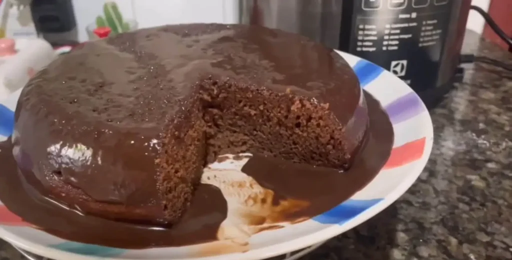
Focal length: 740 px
Tip to tip, the chocolate cake measures about 21.5 centimetres.
Looking through the camera, the chocolate cake is about 44.2 centimetres away.
